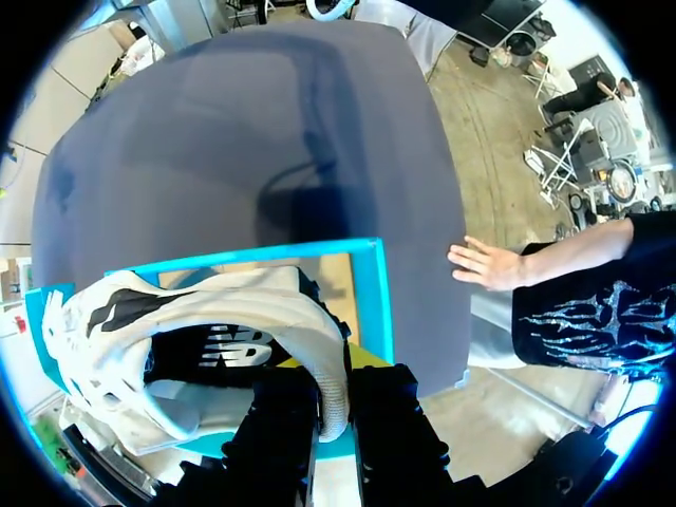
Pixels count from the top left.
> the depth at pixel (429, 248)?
37.8 cm
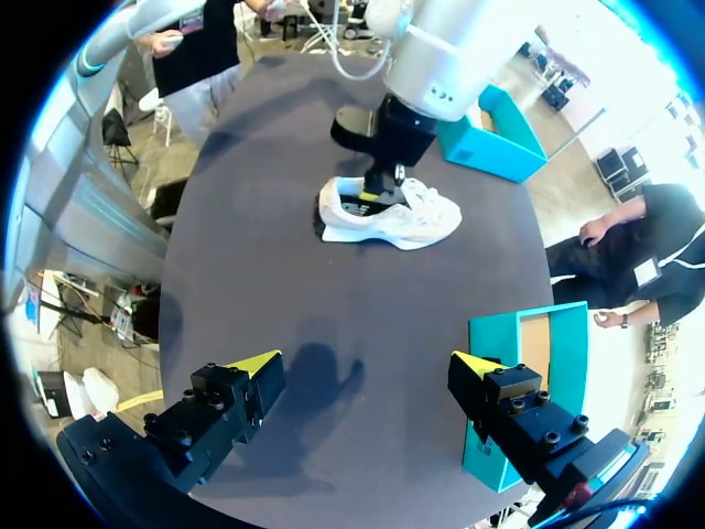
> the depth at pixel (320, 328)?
38.9 cm
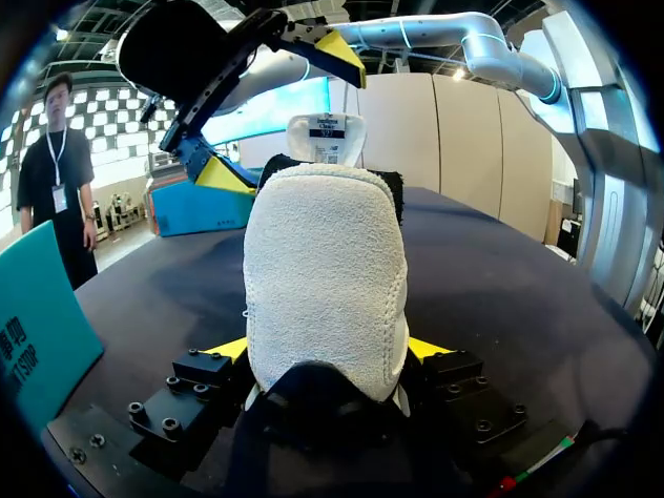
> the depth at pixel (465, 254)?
28.5 cm
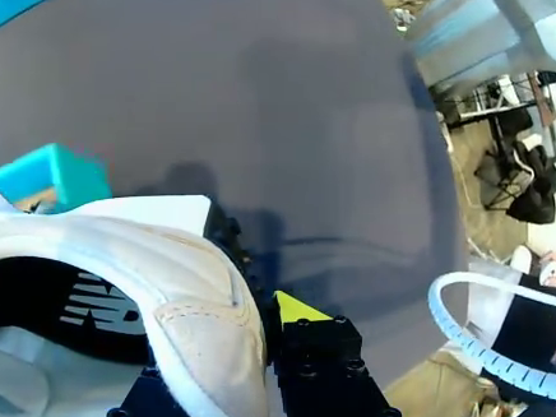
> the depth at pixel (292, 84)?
40.0 cm
